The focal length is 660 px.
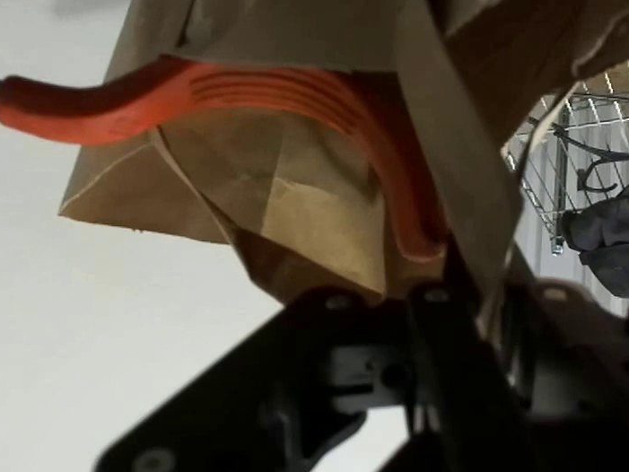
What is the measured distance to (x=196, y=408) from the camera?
9.8cm

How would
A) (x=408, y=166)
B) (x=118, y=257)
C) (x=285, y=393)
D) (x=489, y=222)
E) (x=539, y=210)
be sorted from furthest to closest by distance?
(x=539, y=210) > (x=118, y=257) > (x=408, y=166) > (x=489, y=222) > (x=285, y=393)

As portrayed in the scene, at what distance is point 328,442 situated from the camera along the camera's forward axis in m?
0.126

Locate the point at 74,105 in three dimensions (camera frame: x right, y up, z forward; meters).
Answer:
(-0.060, 0.033, 0.169)

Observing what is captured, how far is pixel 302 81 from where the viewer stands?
0.510ft

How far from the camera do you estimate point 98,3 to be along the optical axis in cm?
56.7

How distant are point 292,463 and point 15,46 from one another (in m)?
0.489

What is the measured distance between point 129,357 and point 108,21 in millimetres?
289

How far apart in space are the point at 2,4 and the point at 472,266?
19.09 inches

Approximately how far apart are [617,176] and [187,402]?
1089mm

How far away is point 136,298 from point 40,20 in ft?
0.781

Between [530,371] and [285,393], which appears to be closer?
[285,393]

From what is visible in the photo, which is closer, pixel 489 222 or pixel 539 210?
pixel 489 222

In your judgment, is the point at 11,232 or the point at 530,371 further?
the point at 11,232

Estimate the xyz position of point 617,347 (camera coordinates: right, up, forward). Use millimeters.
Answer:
(48, -18, 102)

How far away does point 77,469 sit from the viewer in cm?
53.8

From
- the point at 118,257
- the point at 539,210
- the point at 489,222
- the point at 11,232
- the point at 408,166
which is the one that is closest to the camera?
the point at 489,222

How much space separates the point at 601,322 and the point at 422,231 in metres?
0.048

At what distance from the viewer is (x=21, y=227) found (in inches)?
19.82

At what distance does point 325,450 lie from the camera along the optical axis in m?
0.120

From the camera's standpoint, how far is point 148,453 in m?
0.090

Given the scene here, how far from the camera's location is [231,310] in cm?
67.5

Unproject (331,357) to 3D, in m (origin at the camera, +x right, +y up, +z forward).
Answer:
(0.003, -0.021, 0.114)
